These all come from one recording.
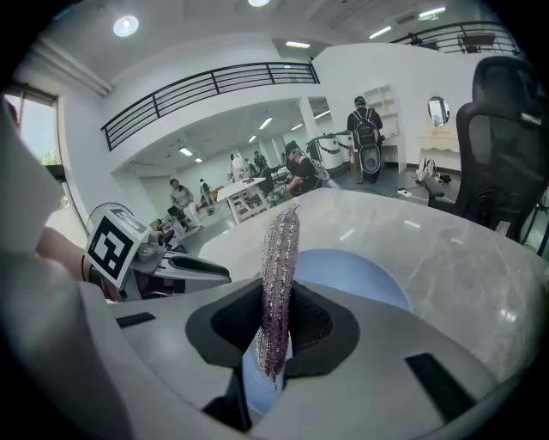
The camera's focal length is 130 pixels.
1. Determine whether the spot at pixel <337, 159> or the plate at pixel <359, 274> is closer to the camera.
The plate at pixel <359, 274>
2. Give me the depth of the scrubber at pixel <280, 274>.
9.0 centimeters
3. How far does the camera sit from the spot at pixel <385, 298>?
12.8 centimeters
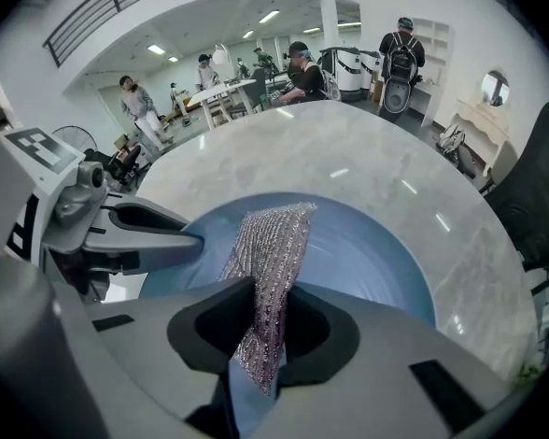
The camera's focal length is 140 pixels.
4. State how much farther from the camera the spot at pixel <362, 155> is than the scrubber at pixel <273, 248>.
10.7 centimeters
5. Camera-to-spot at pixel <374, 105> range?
199.5 centimeters
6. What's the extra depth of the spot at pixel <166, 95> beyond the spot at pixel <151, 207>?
320.7 centimeters
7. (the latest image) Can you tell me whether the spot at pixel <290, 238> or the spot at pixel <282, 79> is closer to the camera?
The spot at pixel <290, 238>
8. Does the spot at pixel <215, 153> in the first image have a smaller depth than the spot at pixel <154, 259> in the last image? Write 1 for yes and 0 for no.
0
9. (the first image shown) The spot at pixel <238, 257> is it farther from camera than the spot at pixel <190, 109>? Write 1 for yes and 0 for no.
0
